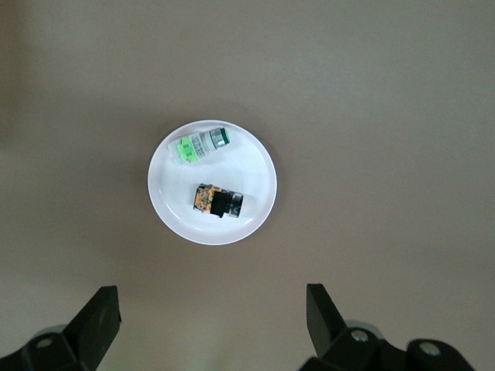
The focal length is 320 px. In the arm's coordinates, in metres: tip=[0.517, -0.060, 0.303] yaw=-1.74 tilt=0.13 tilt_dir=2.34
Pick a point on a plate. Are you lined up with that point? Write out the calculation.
Plate: at (240, 167)
Where the gripper would land: (240, 169)
Gap right in the image ~ -0.001 m
Gap up in the image ~ 0.003 m
Image right, in the arm's axes = (cos(yaw), sin(yaw)) = (cos(-1.74), sin(-1.74)) = (-0.168, -0.986)
Image up, in the arm's axes = (-sin(yaw), cos(yaw)) = (0.986, -0.168)
Move = gap right * image right + gap up * image up = -0.001 * (-0.168, -0.986) + 0.003 * (0.986, -0.168) = (0.003, 0.000) m
Target = tip + move = (0.517, -0.060) + (0.003, 0.000) = (0.520, -0.060) m
Distance to move = sqrt(0.003**2 + 0.000**2) = 0.003 m
Lined up (within 0.02 m)? 0.003 < 0.02, so yes
